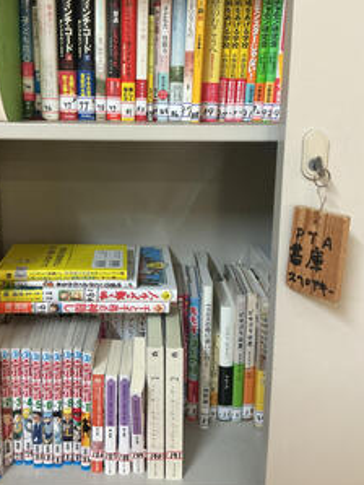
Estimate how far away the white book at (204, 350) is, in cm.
84.8
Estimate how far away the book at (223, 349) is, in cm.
84.8
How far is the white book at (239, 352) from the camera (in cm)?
85.1
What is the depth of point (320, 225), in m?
0.525
